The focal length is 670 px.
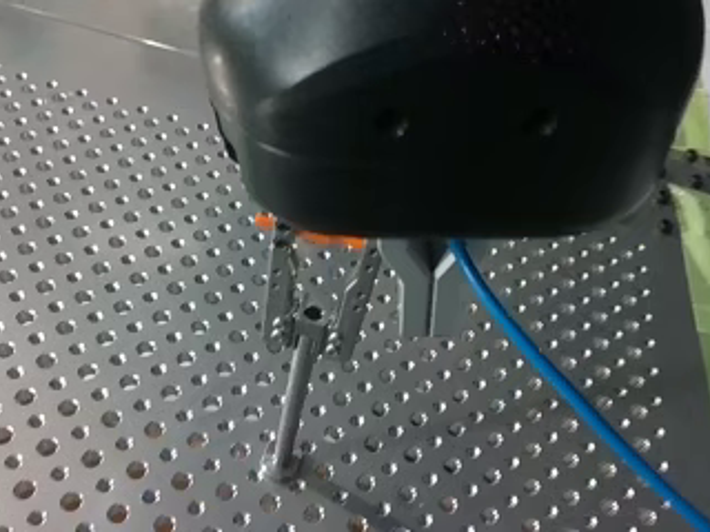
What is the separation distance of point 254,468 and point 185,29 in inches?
13.59

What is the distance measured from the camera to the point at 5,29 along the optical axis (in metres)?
0.474

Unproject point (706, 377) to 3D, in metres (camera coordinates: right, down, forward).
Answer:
(0.205, 0.065, 0.386)

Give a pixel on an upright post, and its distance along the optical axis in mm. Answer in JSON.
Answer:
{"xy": [291, 408], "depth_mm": 266}

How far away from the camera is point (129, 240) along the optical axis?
1.244 ft

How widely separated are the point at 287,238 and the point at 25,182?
0.263m

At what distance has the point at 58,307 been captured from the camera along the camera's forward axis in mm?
348

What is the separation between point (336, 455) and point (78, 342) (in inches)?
5.41

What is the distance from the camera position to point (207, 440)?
31.4 centimetres

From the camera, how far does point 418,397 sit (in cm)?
34.6

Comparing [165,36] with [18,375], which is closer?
[18,375]

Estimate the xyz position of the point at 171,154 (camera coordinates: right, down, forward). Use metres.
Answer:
(-0.115, -0.070, 0.432)

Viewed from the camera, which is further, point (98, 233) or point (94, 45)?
point (94, 45)

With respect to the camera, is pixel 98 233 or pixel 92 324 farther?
pixel 98 233

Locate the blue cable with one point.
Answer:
(566, 389)

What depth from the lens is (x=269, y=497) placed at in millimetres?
302

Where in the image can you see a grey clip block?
(429, 293)

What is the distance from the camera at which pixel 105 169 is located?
0.412m

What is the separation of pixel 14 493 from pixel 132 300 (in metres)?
0.107

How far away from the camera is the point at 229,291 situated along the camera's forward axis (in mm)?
368
